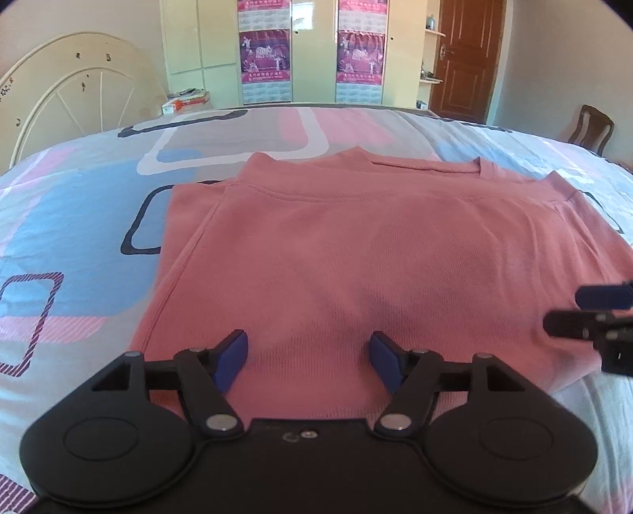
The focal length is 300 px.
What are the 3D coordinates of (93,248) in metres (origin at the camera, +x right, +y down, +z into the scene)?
(-0.206, -0.018, 0.225)

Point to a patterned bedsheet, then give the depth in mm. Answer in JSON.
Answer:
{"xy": [79, 222], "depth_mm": 252}

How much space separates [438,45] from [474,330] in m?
3.314

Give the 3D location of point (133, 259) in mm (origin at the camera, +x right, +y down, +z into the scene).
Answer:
(-149, -7, 217)

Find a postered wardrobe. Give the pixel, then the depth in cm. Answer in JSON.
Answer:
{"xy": [313, 51], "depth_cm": 188.8}

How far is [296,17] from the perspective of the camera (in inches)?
65.54

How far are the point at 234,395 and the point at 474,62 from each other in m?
3.702

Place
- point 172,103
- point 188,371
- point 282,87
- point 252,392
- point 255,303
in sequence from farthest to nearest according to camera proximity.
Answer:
point 282,87 > point 172,103 > point 255,303 > point 252,392 > point 188,371

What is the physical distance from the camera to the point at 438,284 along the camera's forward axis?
18.4cm

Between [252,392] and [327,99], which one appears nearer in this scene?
[252,392]

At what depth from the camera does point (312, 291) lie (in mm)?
187

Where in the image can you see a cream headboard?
[71, 99]

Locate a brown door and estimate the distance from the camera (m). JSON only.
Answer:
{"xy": [467, 59], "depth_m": 2.283}

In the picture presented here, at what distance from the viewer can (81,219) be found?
25.6 cm

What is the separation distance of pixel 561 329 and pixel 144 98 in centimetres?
218.2

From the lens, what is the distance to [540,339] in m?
0.156

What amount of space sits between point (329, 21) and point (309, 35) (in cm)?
20.7

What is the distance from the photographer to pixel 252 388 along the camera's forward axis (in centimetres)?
14.1

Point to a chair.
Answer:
(592, 129)

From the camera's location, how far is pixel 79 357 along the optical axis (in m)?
0.147

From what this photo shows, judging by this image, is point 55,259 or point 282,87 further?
point 282,87

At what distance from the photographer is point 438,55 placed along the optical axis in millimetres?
2262
